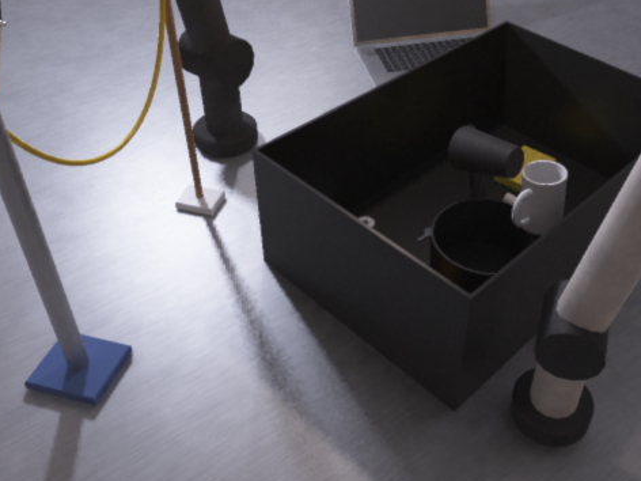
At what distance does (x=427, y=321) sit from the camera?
931 mm

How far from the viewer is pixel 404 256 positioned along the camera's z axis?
0.900 metres

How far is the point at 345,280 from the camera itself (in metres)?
1.039

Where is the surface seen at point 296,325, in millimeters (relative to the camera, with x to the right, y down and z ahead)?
(-33, 124, 1110)

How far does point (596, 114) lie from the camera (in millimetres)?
1288

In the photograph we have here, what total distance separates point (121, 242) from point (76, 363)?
27.0 cm

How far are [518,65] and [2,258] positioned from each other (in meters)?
0.956

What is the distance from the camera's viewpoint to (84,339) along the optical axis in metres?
1.089

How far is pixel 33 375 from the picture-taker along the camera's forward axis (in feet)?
3.432

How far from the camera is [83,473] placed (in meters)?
0.953

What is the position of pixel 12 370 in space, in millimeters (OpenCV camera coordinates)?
(-415, 175, 1073)

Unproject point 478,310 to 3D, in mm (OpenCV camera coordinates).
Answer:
(188, 83, 872)

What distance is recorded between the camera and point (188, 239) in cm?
125.4

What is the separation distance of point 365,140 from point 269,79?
1.568ft

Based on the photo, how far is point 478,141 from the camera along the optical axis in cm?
108.1
